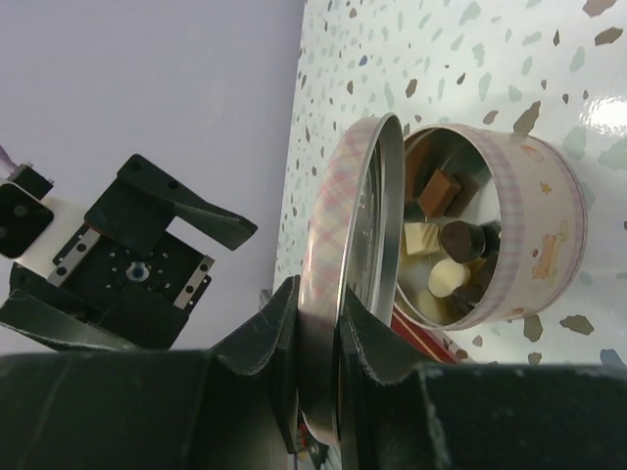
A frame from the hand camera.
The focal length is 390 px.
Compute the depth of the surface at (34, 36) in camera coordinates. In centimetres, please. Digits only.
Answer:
54.7
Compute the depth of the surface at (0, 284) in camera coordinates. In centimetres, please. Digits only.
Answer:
64.6
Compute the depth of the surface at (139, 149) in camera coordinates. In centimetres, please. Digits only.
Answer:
65.6
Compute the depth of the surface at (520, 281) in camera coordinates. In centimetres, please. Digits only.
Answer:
21.2
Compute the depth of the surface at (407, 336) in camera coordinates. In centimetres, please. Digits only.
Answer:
35.3
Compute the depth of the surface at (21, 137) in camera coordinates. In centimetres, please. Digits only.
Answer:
58.7
